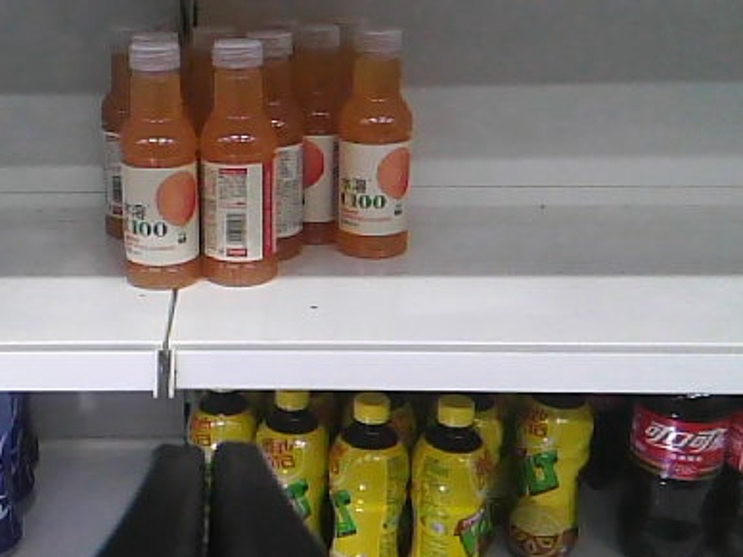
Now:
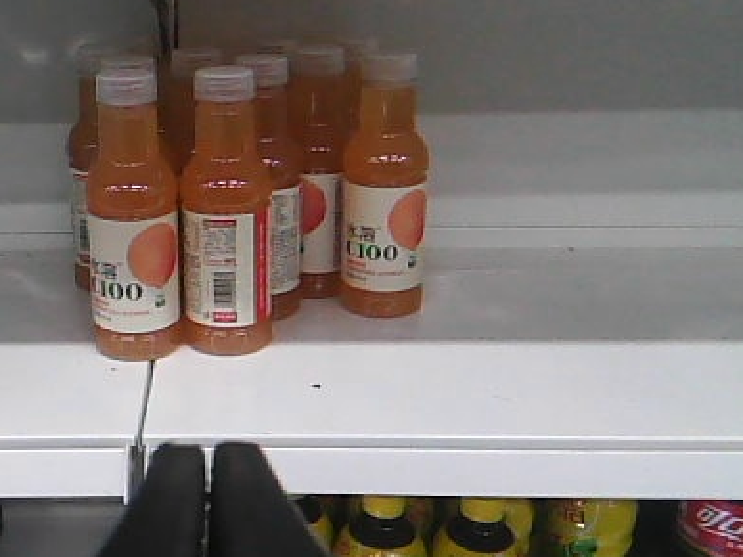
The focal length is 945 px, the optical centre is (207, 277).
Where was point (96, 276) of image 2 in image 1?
[128, 217]
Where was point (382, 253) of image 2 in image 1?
[371, 202]
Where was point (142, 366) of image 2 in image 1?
[167, 294]
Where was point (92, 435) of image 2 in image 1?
[127, 341]
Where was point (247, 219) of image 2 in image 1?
[257, 167]
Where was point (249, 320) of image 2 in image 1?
[258, 255]
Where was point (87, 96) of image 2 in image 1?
[119, 67]
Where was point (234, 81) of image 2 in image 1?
[246, 50]
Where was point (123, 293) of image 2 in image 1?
[151, 231]
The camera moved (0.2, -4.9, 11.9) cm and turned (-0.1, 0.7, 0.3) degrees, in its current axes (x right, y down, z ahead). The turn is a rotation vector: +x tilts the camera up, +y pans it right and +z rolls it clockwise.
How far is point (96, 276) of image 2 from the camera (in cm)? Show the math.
In image 1: (128, 217)
Lens distortion: small
With the camera's turn undone = (128, 217) rotated by (0.1, -0.7, -0.3) degrees = (116, 216)
Parallax in y = 216 - 276 = -60 px
Pixels from centre = 216 - 277 = -61 px
Depth = (focal length × move down - pixels from centre × move ahead) / parallax = (945 × (-4.9) - (-61) × 11.9) / (-60) = (-4630.5 - (-725.9)) / (-60) = -3904.6 / (-60) = 65.1 cm
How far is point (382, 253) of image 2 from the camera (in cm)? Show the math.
In image 1: (371, 202)
Lens distortion: small
With the camera's turn undone = (371, 202) rotated by (0.1, -0.7, -0.3) degrees = (359, 200)
Parallax in y = 200 - 253 = -53 px
Pixels from centre = 200 - 277 = -77 px
Depth = (focal length × move down - pixels from centre × move ahead) / parallax = (945 × (-4.9) - (-77) × 11.9) / (-53) = (-4630.5 - (-916.3)) / (-53) = -3714.2 / (-53) = 70.1 cm
